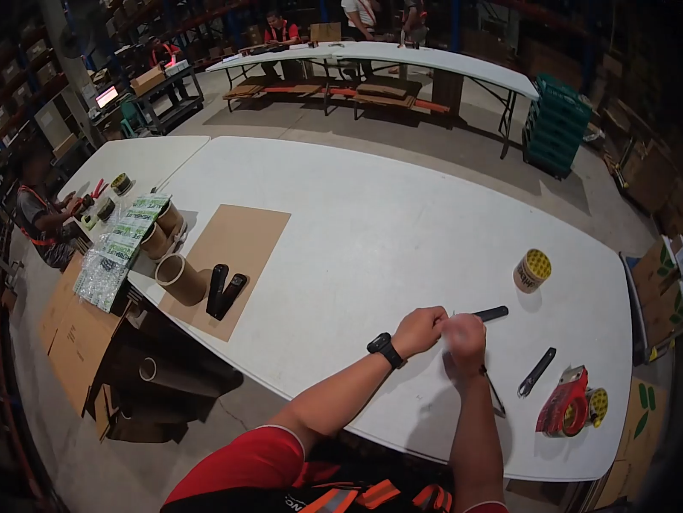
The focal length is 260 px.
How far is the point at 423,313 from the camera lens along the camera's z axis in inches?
17.76

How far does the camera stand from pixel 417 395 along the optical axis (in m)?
0.42

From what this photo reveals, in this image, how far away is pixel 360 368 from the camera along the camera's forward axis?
40.9 cm

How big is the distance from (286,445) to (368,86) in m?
2.71

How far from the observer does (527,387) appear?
39.6cm

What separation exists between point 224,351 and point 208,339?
0.05 meters

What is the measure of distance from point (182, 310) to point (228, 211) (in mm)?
335

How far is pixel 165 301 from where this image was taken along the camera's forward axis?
0.58 m

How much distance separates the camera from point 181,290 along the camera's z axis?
51.2 centimetres

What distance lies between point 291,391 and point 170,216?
1.902 ft

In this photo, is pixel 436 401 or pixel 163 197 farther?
pixel 163 197

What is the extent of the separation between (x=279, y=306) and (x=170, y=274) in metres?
0.27

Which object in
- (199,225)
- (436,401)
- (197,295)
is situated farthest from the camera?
(199,225)

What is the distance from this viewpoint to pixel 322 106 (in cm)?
270.0

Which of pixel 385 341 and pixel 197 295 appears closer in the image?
pixel 385 341

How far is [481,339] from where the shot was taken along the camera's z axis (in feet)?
1.36

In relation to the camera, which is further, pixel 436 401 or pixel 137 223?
pixel 137 223

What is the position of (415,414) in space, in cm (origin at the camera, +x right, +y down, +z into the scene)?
(14.2, 28.6, 40.4)

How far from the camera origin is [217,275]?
511 mm

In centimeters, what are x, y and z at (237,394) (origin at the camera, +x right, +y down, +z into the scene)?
(-51.2, 70.1, 111.4)

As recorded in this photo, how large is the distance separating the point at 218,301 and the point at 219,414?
39.44 inches

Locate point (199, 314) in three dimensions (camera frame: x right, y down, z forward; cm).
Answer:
(-33.7, 13.8, 55.0)

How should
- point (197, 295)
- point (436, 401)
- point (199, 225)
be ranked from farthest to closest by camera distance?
point (199, 225) → point (197, 295) → point (436, 401)
